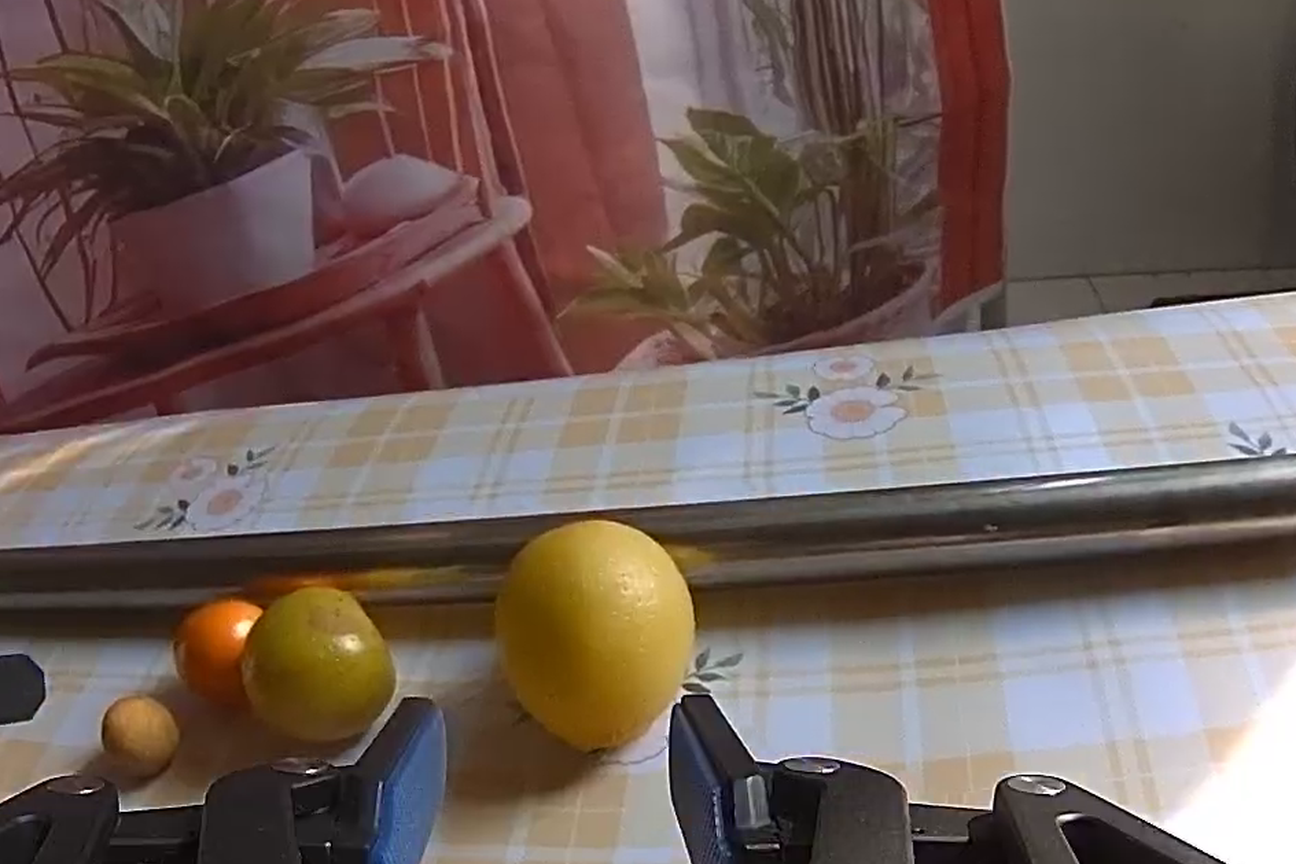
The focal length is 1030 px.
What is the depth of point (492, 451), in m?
0.422
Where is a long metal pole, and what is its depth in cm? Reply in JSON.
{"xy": [890, 532], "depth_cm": 29.5}
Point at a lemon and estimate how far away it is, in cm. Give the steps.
Pixel: (592, 606)
Edge pixels: (547, 532), (644, 727)
Apparent size = √((644 - 547)² + (727 - 532)²) = 218 px
Physical size ≈ 5.9 cm
Distance = focal length · physical size / apparent size = 1030 · 5.9 / 218 = 27.9 cm
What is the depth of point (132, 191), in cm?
61.3
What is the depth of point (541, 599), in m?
0.269
